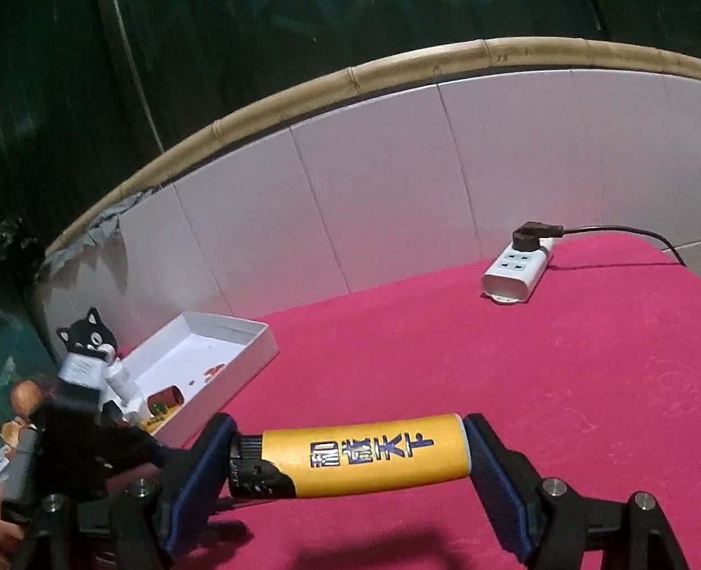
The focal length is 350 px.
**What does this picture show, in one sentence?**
It shows a gripper's two jaws holding something yellow over a pink-covered surface, with a white box and a power strip farther back.

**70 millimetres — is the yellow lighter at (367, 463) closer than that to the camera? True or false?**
False

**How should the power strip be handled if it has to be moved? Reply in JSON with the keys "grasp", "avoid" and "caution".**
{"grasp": "the sides of the white plastic body", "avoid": "the socket openings and pulling on the cord", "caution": "it may be live, so unplug it from the mains first if possible"}

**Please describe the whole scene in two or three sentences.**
A gripper holds a yellow and black lighter-shaped object with dark characters on it above a bright pink surface. An open white box with small items in it sits on the left, and a white power strip with a black plug is toward the back right. Behind the surface are pale panels topped by a bamboo pole, with a dark green wall beyond.

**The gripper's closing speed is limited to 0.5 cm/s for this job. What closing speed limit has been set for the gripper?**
0.5 cm/s

